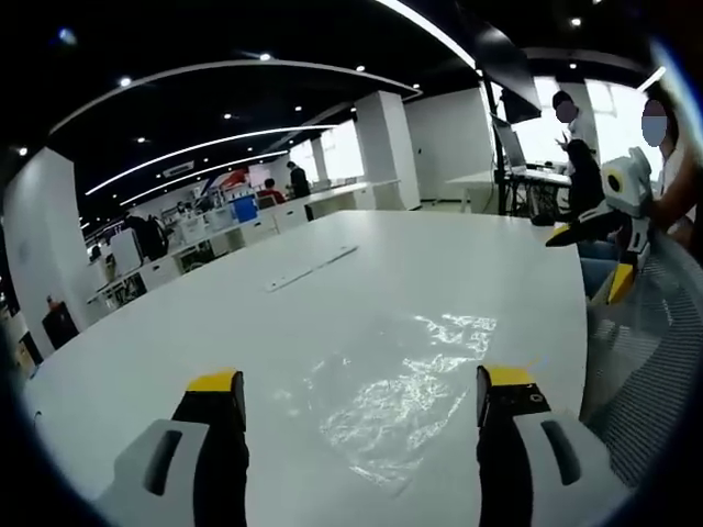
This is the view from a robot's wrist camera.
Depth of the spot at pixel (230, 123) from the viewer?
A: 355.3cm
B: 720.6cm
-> A
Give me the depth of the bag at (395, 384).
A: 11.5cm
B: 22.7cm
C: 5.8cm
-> B
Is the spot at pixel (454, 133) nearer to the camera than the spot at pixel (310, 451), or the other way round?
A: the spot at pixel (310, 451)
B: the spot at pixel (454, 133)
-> A
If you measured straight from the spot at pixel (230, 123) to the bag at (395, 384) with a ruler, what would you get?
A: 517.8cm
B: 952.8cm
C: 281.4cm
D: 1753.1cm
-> A
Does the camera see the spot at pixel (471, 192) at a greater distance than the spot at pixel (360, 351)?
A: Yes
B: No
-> A
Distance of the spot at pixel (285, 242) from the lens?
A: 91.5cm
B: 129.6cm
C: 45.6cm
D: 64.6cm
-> A
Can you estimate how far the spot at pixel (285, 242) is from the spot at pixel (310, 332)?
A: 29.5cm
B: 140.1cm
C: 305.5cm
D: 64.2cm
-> D
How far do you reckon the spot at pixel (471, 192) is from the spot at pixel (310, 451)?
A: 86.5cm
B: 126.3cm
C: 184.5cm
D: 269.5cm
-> D
